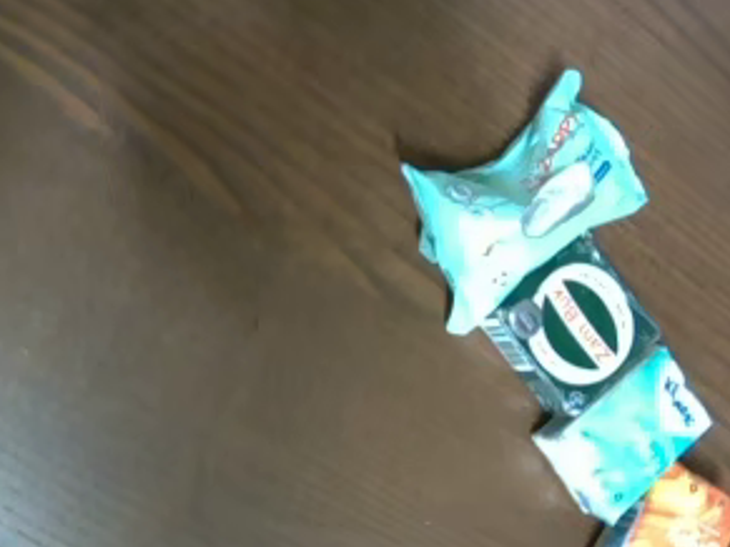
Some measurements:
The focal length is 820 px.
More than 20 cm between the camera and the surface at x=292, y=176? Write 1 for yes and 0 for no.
1

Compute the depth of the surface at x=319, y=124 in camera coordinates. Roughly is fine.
About 38 cm

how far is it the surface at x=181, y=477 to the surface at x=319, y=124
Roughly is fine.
About 17 cm

